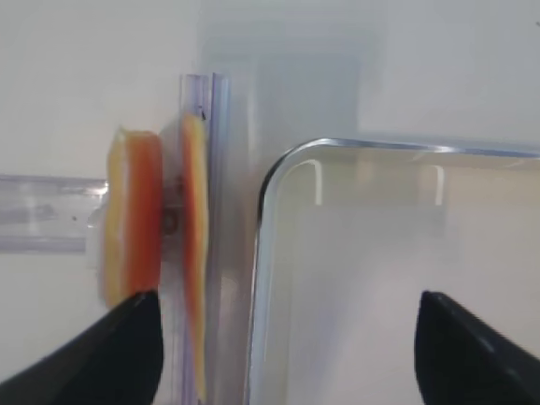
Prompt: Give the along-axis distance from the fingertip plane to the thicker orange slice seen at (134, 220).
Response: ~0.8in

Prompt: How should the TCP move, along its own three axes, to reach the thin slice seen at (196, 271)?
Response: left: 1.1in, up: 0.0in, forward: 0.8in

Prompt: From the jaws, how far left or right is the thicker orange slice seen at (134, 220)?
Response: left: 1.8in

